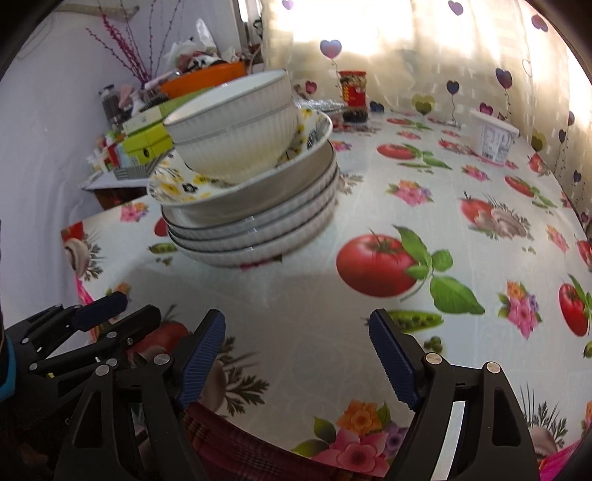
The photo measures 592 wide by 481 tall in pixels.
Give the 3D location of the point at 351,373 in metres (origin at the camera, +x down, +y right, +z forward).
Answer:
(0.072, 0.033, 0.118)

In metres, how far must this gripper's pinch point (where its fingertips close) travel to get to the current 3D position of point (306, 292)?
0.04

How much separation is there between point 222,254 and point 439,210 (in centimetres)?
22.3

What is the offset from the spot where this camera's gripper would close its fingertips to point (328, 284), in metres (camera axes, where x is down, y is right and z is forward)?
(-0.012, 0.023, 0.038)

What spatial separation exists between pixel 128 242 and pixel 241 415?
262 millimetres

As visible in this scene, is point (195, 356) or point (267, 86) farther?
point (267, 86)

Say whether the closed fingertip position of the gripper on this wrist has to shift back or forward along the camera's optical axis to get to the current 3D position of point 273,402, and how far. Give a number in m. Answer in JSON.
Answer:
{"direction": "back", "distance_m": 0.019}

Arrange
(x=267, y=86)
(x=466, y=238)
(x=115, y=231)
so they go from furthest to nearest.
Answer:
(x=115, y=231)
(x=466, y=238)
(x=267, y=86)

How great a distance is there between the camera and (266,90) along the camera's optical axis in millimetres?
129

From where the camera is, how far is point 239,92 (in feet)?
0.64

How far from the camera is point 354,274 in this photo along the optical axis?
170 mm

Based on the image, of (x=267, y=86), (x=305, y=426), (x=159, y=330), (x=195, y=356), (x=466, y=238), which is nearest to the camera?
(x=195, y=356)

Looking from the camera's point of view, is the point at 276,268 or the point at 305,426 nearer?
the point at 305,426

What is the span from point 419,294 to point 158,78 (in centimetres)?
90.3

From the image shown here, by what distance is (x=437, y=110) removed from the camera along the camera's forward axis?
476 millimetres

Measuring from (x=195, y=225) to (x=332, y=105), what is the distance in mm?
497

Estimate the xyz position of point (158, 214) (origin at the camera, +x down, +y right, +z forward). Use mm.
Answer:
(-53, -199, 284)

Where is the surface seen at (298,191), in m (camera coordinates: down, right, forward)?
(-0.042, 0.002, 0.154)

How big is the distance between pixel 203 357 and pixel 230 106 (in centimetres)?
14.6

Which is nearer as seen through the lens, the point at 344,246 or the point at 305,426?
the point at 305,426

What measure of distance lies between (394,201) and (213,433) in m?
0.26

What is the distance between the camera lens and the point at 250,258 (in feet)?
0.55

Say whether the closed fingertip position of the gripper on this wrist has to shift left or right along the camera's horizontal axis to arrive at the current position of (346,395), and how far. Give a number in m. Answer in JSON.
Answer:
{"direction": "right", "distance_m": 0.028}

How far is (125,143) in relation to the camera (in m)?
0.42

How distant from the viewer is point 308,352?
0.432ft

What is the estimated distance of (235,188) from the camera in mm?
125

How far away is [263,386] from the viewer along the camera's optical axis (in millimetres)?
118
